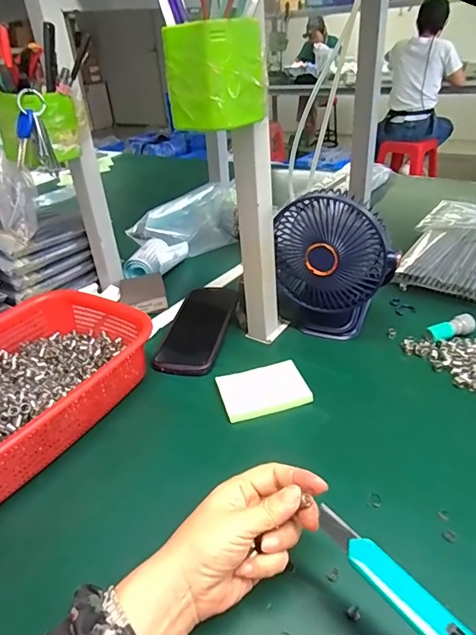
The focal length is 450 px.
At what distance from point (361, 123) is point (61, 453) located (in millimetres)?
647

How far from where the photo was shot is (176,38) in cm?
37.7

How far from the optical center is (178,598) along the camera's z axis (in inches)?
11.07

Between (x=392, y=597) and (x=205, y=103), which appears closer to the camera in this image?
(x=392, y=597)

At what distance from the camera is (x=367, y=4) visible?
63.8 centimetres

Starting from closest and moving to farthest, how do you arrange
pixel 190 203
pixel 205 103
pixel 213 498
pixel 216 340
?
pixel 213 498
pixel 205 103
pixel 216 340
pixel 190 203

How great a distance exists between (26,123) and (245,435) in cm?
43.9

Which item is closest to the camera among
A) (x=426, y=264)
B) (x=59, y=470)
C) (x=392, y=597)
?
(x=392, y=597)

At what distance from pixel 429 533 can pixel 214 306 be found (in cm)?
38.7

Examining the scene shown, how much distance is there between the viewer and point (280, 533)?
311mm

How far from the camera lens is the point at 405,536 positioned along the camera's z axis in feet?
1.186

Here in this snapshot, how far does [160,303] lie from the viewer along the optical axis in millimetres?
682

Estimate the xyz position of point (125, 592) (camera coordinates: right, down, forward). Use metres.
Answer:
(-0.070, 0.171, 0.278)

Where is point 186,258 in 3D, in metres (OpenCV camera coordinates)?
(-0.099, -0.113, 0.866)

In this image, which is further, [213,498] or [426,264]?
[426,264]

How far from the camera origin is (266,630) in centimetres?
31.4

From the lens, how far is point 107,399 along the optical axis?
489mm

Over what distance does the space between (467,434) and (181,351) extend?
338 millimetres

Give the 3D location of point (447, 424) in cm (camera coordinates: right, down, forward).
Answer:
(21.4, 10.9, 45.7)

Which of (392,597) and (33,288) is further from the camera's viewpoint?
(33,288)

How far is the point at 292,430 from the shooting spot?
467mm

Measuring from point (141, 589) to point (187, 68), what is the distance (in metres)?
0.396

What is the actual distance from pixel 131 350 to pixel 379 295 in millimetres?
392
